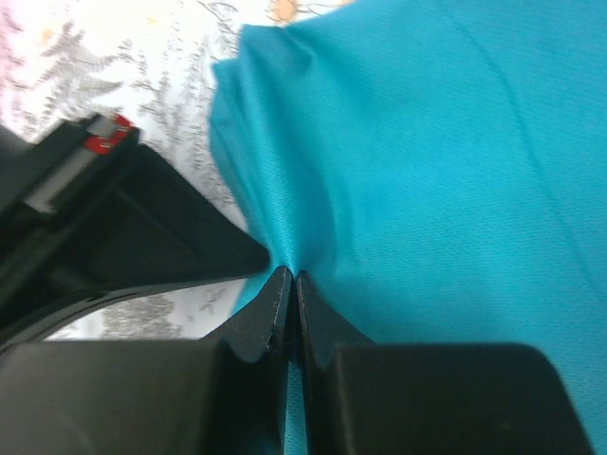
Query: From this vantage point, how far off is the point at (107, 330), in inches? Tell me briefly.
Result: Measured from the camera, the point at (107, 330) is 9.9in away.
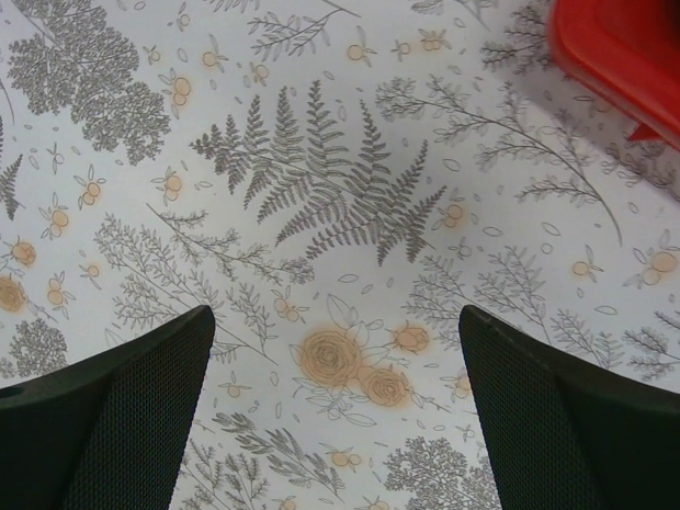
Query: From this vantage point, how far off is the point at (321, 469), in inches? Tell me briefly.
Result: Measured from the camera, the point at (321, 469) is 12.1in away.
